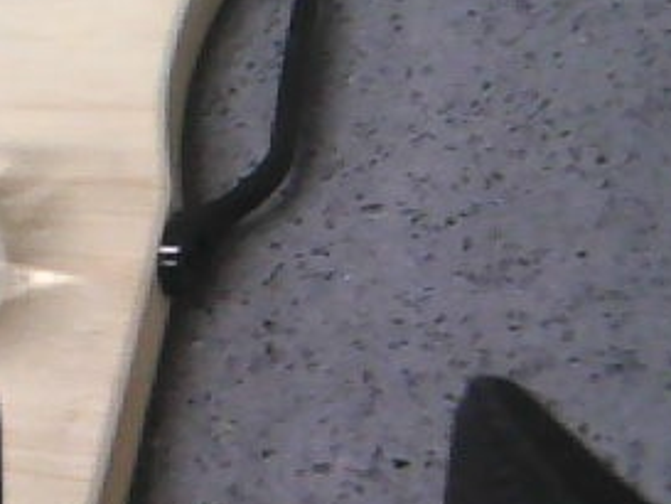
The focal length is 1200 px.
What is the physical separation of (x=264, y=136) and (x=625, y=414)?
0.09 metres

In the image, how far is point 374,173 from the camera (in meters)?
0.25

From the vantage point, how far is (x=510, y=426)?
0.346ft

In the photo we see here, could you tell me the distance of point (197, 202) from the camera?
249 mm

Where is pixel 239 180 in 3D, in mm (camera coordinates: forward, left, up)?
(251, 20, 15)

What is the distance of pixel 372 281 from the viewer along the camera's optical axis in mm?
235

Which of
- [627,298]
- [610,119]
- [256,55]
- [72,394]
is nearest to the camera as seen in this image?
[72,394]

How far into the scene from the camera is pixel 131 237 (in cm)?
22.4

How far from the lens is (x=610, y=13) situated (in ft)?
0.87

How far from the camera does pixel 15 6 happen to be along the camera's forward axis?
263mm

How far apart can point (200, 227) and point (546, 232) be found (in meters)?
0.07

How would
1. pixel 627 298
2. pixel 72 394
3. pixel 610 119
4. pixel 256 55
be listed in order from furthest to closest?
1. pixel 256 55
2. pixel 610 119
3. pixel 627 298
4. pixel 72 394

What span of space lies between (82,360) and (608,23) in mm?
136

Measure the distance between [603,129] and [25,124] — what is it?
0.12m

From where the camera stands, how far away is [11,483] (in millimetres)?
198

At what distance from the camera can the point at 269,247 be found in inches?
9.53

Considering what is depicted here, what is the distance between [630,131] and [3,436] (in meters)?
0.14

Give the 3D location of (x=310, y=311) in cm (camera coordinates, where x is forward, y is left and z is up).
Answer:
(23.3, 0.5, -1.1)

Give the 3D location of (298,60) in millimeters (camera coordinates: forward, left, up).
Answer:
(252, 8, 41)

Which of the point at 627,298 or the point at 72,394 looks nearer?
the point at 72,394

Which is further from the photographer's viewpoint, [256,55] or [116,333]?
[256,55]

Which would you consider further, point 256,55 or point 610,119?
point 256,55
